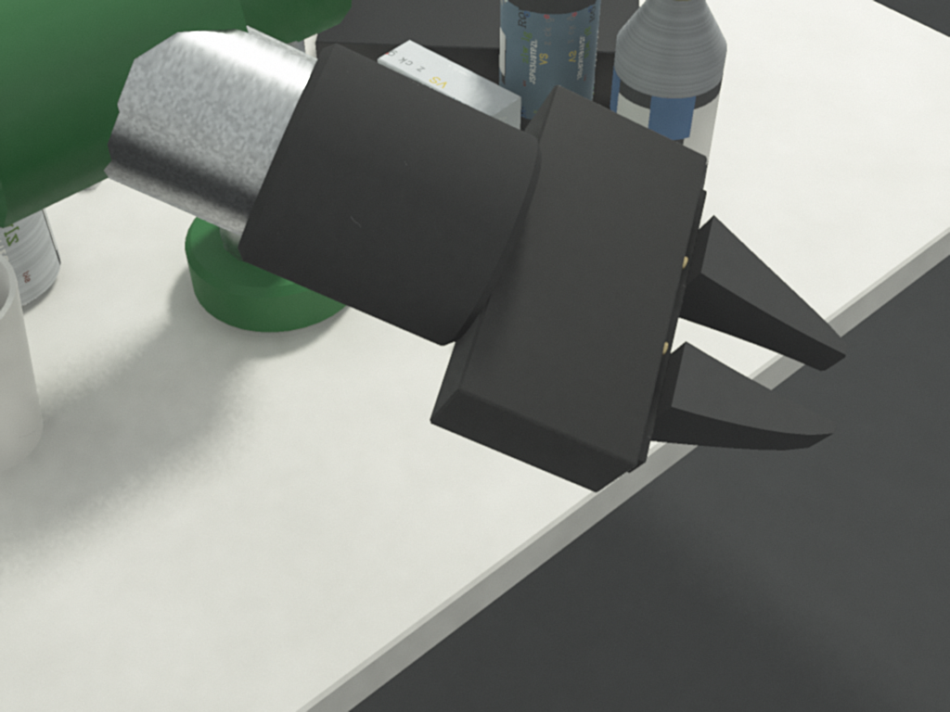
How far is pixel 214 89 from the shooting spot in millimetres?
354

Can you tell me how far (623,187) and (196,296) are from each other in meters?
0.373

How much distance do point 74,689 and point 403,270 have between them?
29.7 cm

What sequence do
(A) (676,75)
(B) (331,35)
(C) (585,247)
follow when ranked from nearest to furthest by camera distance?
1. (C) (585,247)
2. (A) (676,75)
3. (B) (331,35)

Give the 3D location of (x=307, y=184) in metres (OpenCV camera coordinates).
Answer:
(-0.048, -0.049, 0.354)

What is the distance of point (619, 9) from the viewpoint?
33.54 inches

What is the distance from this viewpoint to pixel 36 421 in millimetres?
640

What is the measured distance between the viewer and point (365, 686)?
1.874 feet

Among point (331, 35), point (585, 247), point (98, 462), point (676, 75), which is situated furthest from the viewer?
point (331, 35)

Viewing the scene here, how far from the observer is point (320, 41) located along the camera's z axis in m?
0.825

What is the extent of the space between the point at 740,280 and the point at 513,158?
94 mm

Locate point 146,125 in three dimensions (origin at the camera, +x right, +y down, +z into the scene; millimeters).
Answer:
(-94, -66, 354)

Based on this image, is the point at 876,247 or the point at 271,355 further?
the point at 876,247

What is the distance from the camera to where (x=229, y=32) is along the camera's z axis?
36.4cm

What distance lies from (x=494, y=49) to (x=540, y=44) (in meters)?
0.089

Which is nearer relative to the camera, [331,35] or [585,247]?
[585,247]

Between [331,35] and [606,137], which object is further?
[331,35]

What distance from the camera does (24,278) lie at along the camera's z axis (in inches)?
27.59

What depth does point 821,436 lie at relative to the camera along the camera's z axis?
0.408 m

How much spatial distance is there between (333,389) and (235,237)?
0.328 feet

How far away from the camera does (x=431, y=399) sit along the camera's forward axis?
669 millimetres

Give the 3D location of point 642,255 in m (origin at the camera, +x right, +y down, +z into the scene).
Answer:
(0.054, -0.032, 0.401)

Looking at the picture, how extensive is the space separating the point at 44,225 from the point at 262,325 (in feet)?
0.453
